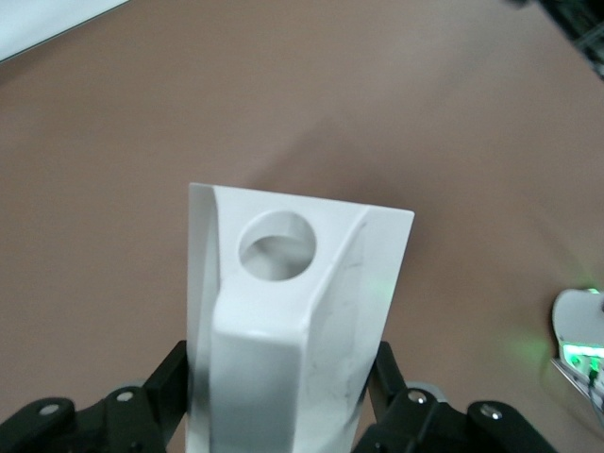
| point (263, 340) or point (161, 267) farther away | Point (161, 267) |
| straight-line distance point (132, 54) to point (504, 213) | 0.74 metres |
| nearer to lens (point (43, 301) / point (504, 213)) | Point (43, 301) |
